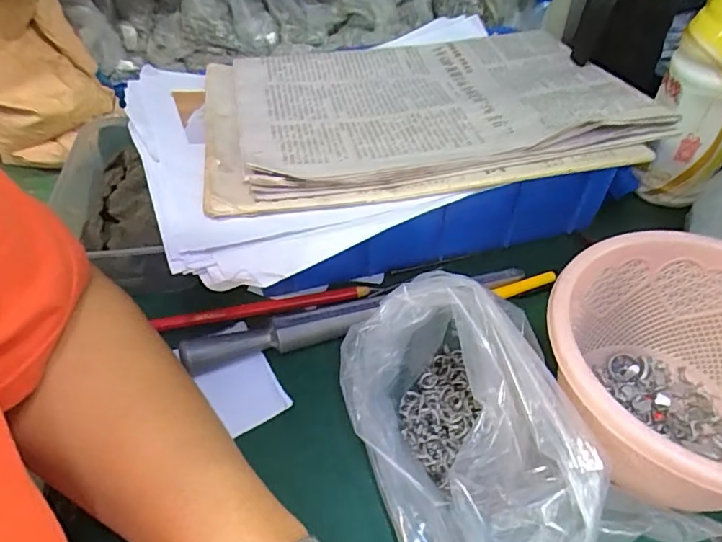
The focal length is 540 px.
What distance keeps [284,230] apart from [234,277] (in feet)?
0.126

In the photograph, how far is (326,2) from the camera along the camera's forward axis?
239.7 centimetres

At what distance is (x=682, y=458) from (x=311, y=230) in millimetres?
203

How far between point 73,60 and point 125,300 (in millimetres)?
2061

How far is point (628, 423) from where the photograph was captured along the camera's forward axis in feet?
0.757

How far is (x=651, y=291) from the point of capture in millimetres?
333

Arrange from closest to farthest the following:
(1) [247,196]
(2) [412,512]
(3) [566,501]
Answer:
(3) [566,501]
(2) [412,512]
(1) [247,196]

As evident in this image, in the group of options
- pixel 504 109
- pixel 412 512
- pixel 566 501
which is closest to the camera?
pixel 566 501

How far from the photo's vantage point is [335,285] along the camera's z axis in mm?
394

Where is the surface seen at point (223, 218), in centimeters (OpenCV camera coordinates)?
(-7.7, -2.9, 30.5)

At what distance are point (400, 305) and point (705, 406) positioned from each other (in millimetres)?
204

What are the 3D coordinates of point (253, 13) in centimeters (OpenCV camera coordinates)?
(-50.6, -120.9, 255.8)

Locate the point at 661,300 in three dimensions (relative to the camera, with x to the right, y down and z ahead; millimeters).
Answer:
(185, 18, 336)

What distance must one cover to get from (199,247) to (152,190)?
0.222ft

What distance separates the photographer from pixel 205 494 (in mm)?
219

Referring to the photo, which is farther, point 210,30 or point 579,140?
point 210,30

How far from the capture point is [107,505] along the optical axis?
0.240m

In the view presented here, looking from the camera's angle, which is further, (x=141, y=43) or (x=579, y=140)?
(x=141, y=43)

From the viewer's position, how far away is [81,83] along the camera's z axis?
1.881 metres

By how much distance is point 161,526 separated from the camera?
220 millimetres

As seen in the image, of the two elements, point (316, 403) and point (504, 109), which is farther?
point (504, 109)

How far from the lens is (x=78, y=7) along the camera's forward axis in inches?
80.86

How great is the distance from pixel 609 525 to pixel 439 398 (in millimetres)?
106
